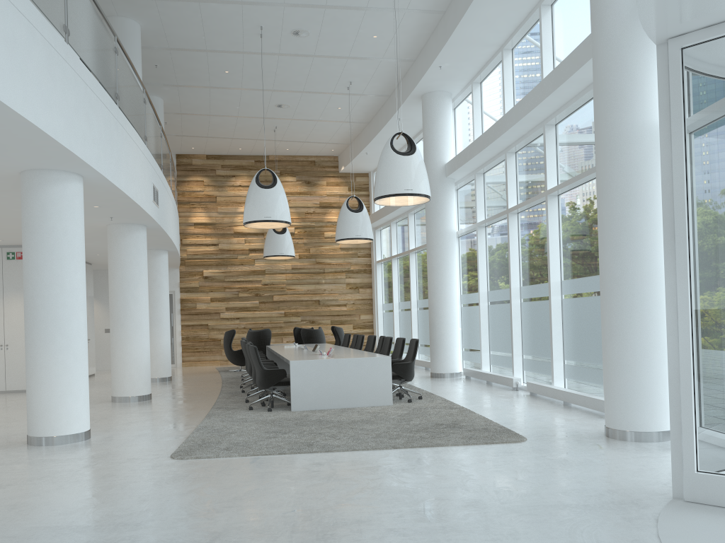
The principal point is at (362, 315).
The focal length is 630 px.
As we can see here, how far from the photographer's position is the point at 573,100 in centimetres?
873

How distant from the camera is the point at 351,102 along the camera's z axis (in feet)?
51.0

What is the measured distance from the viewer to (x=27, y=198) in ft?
23.1

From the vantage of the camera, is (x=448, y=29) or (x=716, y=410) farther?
(x=448, y=29)

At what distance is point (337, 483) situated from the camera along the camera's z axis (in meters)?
4.99

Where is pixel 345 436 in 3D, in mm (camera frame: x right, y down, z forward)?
(-192, 1346, 6938)

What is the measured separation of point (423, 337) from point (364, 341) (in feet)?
13.0

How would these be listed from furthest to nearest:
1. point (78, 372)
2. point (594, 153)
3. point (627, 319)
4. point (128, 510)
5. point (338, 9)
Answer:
point (338, 9) > point (594, 153) > point (78, 372) > point (627, 319) > point (128, 510)

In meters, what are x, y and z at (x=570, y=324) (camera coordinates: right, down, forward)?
(3.11, 0.15, 9.39)

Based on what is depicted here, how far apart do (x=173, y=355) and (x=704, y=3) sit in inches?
715

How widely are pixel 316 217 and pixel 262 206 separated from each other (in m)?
9.37

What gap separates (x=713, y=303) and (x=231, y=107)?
13.8 m

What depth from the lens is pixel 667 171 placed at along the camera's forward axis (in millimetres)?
4299

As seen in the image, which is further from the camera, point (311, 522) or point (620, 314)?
point (620, 314)

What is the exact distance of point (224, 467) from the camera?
18.6 ft

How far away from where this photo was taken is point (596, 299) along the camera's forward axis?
8.58 metres

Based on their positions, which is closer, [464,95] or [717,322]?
[717,322]

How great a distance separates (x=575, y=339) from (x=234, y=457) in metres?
5.49

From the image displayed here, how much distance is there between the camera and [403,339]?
413 inches

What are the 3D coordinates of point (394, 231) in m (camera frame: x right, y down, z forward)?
(0.97, -2.53, 19.00)

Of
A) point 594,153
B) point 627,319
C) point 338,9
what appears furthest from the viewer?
point 338,9

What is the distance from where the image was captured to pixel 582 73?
784cm

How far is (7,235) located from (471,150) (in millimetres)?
8923
